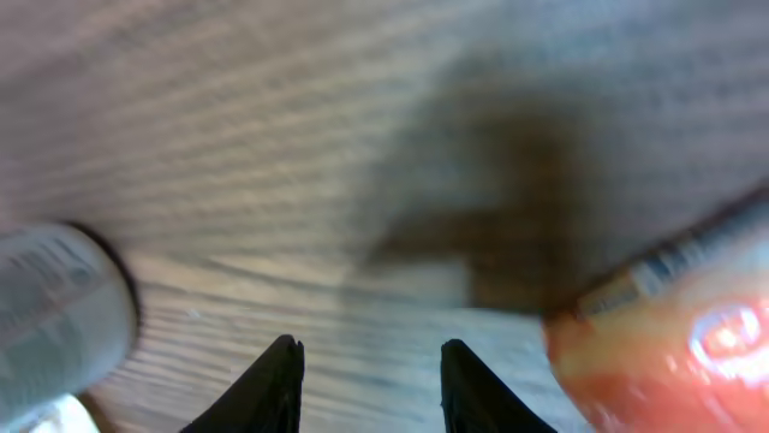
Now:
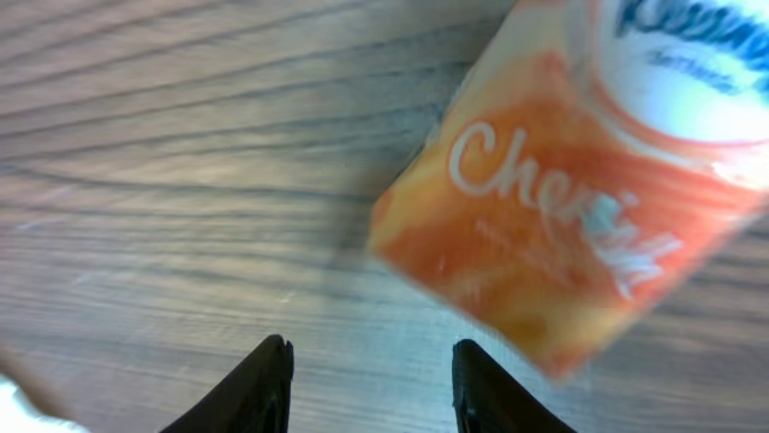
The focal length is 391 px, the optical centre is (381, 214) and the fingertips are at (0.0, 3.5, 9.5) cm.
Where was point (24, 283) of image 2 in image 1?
[181, 367]
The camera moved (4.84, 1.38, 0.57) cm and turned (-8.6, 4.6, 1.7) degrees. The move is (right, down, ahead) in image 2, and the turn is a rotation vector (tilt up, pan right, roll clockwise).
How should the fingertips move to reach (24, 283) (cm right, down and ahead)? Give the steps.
Match in image 1: (181, 367)
Lens distortion: small
With the camera's turn undone = (181, 367) rotated by (8.6, -4.6, -1.7) degrees = (154, 314)
Disparity in x = 154 - 24 = 130 px
Pixels from centre = 154 - 381 = -227 px
Depth = (focal length * move right - pixels from centre * move ahead) / disparity = (391 * 4.84 - (-227) * 0.57) / 130 = (1892.44 - (-129.39)) / 130 = 2021.83 / 130 = 15.6 cm
Right of the camera: about -14.4 cm
Down from the camera: about 2.7 cm
From the fingertips = (right, down, depth) - fingertips = (-14.4, 2.7, 15.6) - (0.0, 3.5, 9.5) = (-14.4, -0.8, 6.1) cm
Between the fingers? no
